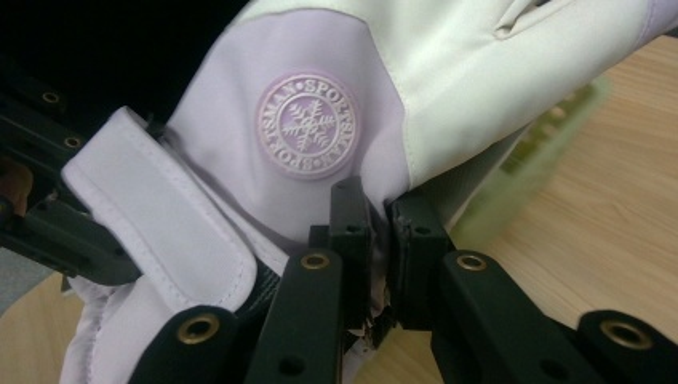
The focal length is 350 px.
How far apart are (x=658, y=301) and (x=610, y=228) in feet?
0.159

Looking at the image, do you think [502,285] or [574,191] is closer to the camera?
[502,285]

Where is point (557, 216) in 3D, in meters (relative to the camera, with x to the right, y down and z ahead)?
(0.151, 0.017, 0.239)

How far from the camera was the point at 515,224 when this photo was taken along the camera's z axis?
242 millimetres

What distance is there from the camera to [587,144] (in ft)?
0.864

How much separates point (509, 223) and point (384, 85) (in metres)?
0.184

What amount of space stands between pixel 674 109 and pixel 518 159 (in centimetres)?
12.1

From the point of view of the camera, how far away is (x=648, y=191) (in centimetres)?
23.4

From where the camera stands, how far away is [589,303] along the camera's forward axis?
0.206 metres

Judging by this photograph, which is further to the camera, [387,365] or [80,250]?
[387,365]

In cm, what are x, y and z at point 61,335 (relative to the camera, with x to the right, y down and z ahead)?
(-22.1, 11.5, 27.6)

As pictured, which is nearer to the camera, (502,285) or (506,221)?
(502,285)

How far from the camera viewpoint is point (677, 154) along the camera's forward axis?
24.3cm

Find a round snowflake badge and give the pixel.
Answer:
[309,127]

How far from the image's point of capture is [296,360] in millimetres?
49

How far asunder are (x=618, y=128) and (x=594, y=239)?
0.333 ft

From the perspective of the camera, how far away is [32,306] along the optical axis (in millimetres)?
299

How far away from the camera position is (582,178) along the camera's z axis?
249 mm
